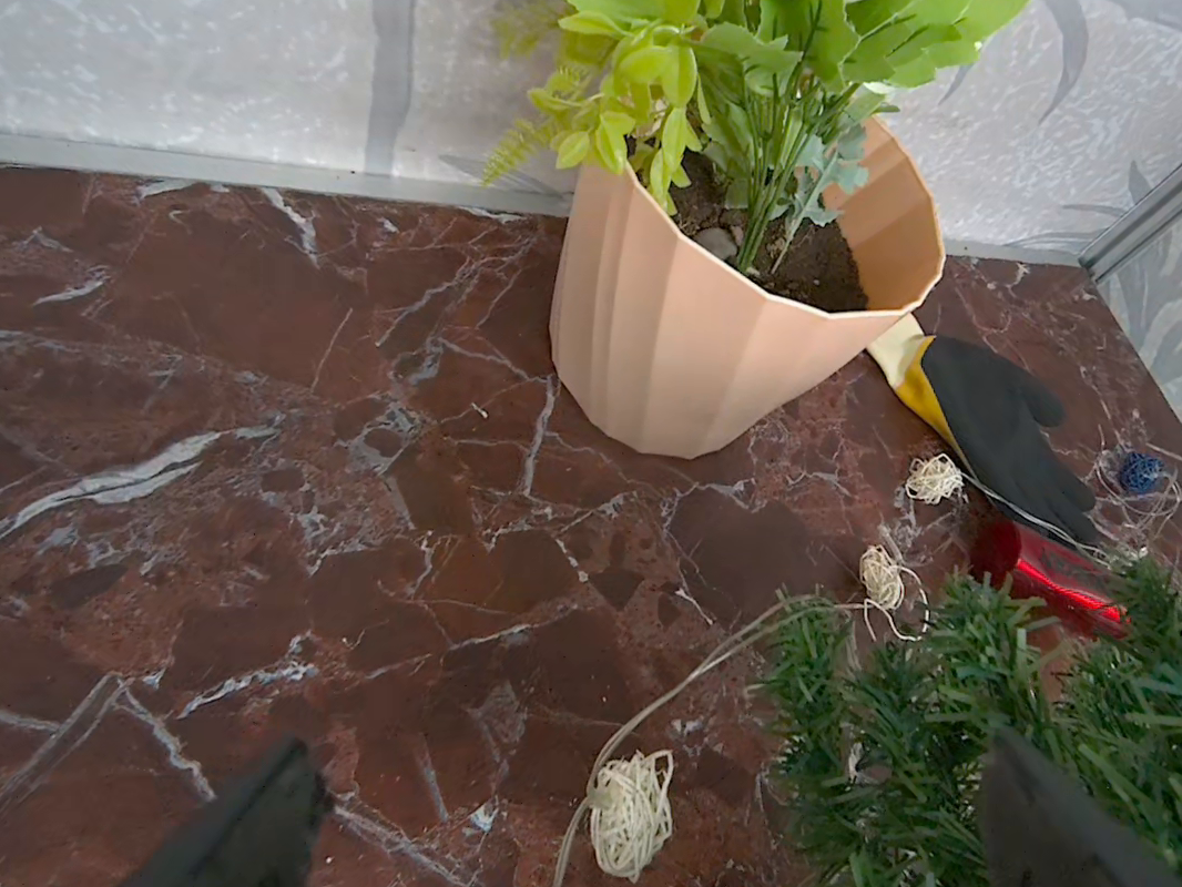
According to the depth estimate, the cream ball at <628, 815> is 35 centimetres from the camera.
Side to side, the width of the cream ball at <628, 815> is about 4 centimetres.
